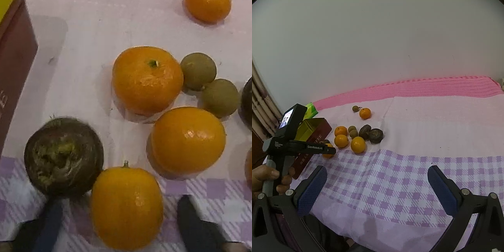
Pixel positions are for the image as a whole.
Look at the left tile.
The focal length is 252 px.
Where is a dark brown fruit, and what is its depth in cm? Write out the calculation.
Pixel: (63, 157)
Edges: (63, 117), (63, 198)
Size in pixels = 198 - 117 = 81 px
Real size ≈ 4.1 cm
Depth = focal length * real size / size in pixels = 252 * 4.1 / 81 = 12.8 cm
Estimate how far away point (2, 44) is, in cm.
11.6
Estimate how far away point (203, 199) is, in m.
0.137
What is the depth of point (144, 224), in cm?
10.3
